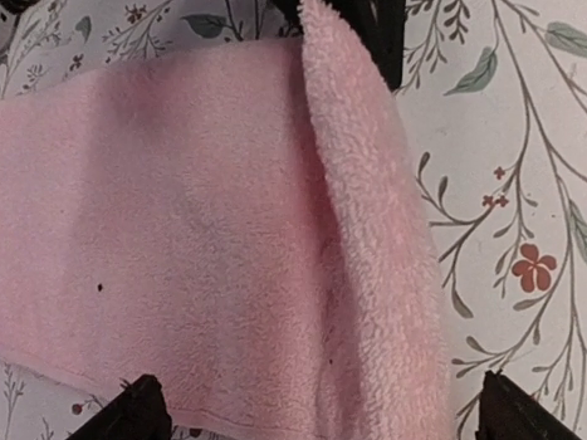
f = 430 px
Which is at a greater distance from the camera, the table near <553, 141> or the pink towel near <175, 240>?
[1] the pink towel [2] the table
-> [1] the pink towel
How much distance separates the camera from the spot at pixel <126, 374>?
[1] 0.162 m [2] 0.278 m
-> [1] 0.162 m
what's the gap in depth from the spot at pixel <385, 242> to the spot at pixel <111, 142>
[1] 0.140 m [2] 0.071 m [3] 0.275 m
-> [2] 0.071 m
